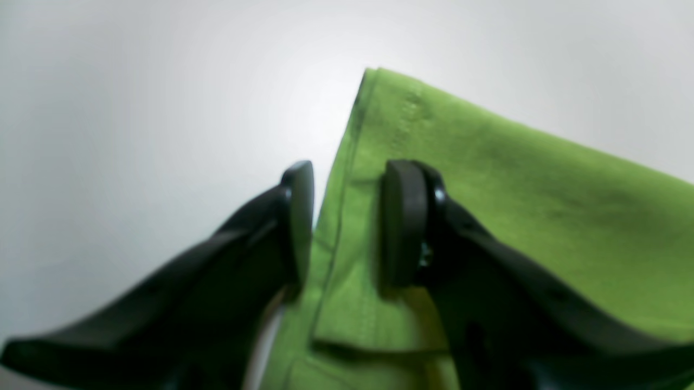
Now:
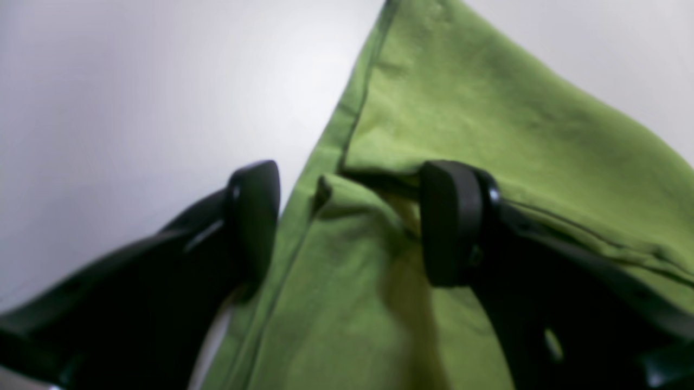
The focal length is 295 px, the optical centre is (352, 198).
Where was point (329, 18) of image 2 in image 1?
[294, 134]
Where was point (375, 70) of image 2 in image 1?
[349, 190]
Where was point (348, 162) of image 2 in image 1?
[321, 328]
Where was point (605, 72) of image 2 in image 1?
[645, 121]
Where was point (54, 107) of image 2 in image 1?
[19, 297]
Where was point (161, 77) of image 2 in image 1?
[119, 243]
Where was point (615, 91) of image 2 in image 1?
[662, 143]
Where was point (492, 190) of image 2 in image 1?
on the gripper
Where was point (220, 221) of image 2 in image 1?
on the gripper
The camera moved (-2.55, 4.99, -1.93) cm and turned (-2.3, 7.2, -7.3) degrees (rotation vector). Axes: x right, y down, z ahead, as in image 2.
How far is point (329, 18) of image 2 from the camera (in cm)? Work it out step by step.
In image 1: (294, 134)
Lens distortion: small
Corrected for the turn = (294, 134) rotated by (2.3, -7.2, 7.3) degrees = (263, 110)
Shift in y = 110 - 18 = 92 px
Pixels from centre = 110 - 198 = -88 px
Depth = (focal length * move down - pixels from centre * move ahead) / shift = (295 * 4.99 - (-88) * (-1.93)) / 92 = (1472.05 - 169.84) / 92 = 1302.21 / 92 = 14.2 cm
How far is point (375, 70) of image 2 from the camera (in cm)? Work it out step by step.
In image 1: (349, 190)
Lens distortion: small
Corrected for the turn = (349, 190) rotated by (2.3, -7.2, 7.3) degrees = (314, 175)
Shift in y = 175 - 70 = 105 px
Pixels from centre = 175 - 198 = -23 px
Depth = (focal length * move down - pixels from centre * move ahead) / shift = (295 * 4.99 - (-23) * (-1.93)) / 105 = (1472.05 - 44.39) / 105 = 1427.66 / 105 = 13.6 cm
